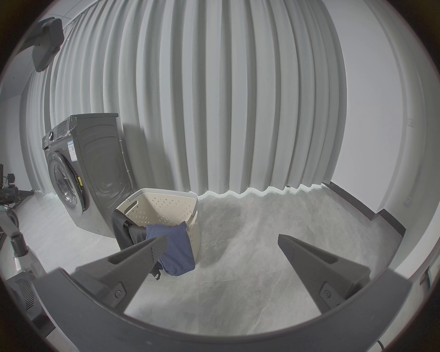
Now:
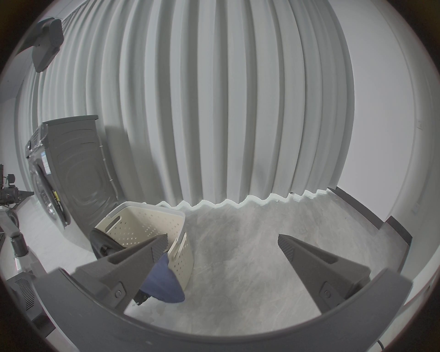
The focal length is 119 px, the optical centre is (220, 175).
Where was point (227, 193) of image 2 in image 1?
[229, 185]
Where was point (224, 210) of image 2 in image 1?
[227, 199]
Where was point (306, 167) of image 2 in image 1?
[301, 162]
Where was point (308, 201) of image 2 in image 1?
[303, 194]
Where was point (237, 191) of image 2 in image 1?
[238, 183]
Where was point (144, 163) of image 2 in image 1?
[157, 156]
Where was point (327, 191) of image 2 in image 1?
[322, 186]
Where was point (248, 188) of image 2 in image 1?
[248, 180]
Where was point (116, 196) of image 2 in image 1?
[131, 186]
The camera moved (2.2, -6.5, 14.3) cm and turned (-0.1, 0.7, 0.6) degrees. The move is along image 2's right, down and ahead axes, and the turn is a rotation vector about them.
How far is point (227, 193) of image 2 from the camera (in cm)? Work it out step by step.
Match in image 1: (229, 185)
Lens distortion: small
With the camera's turn undone = (229, 185) rotated by (0.1, -0.7, -0.6) degrees = (228, 185)
Shift in y = 185 − 193 = -8 px, too small to triangulate
Depth by eye ≈ 104.6 cm
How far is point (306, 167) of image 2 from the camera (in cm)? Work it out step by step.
Match in image 1: (301, 162)
Lens distortion: too large to triangulate
Depth by eye ≈ 94.9 cm
